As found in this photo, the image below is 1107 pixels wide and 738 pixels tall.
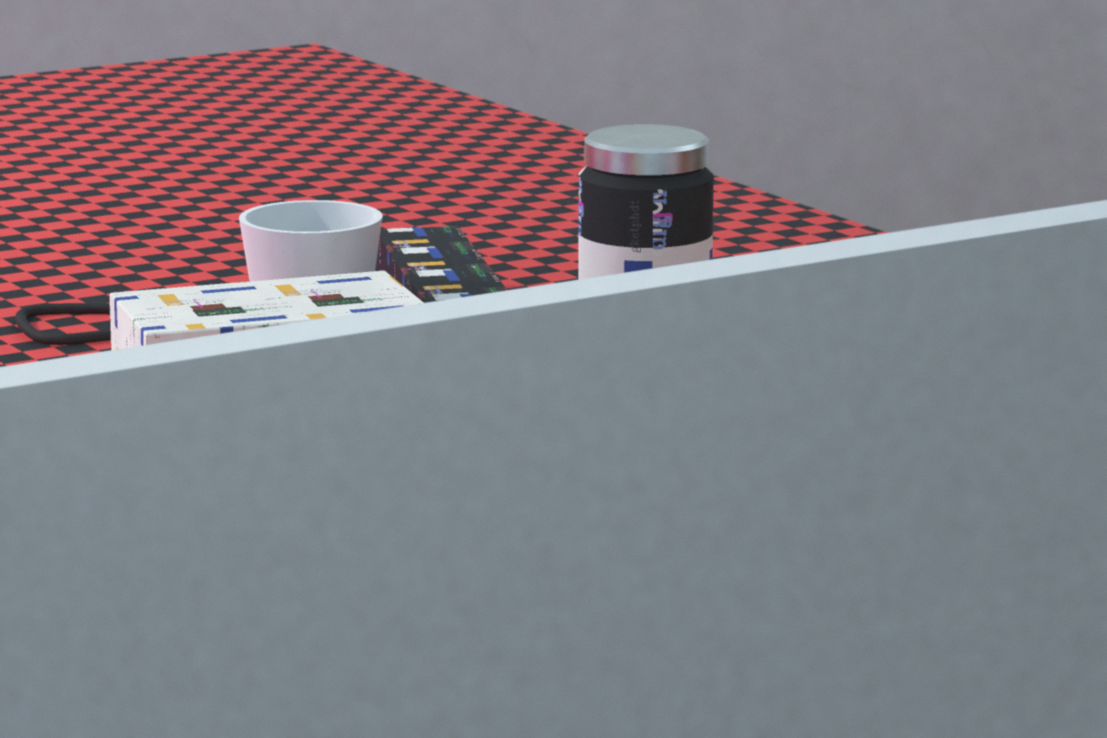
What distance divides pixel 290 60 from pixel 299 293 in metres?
0.976

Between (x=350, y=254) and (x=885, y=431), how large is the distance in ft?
2.142

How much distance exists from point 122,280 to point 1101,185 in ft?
8.110

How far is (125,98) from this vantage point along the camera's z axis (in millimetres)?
2443

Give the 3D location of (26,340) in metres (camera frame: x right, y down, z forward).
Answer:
(-0.279, -0.015, 1.816)

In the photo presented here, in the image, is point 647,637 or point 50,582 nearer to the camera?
point 50,582

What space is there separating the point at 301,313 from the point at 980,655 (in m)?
0.520

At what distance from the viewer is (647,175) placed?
1.704m

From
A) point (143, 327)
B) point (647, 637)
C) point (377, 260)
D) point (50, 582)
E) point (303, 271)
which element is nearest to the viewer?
point (50, 582)

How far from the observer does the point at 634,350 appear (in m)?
1.055

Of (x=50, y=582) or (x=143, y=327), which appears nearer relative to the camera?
(x=50, y=582)

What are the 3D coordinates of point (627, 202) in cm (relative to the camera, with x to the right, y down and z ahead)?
(3.7, -8.3, 170.6)

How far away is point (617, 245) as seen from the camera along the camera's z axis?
5.623ft

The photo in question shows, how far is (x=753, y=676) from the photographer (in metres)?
1.110

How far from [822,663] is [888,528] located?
0.049 meters

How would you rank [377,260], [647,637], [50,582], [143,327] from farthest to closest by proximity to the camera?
[377,260], [143,327], [647,637], [50,582]

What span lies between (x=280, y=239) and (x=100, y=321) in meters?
0.175

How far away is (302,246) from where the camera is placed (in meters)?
1.719

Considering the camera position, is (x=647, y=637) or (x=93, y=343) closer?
(x=647, y=637)

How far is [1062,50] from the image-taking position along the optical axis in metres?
4.184

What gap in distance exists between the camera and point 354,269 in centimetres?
173.4

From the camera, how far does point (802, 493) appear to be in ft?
3.618

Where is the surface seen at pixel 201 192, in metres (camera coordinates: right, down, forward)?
(-0.221, -0.111, 2.154)
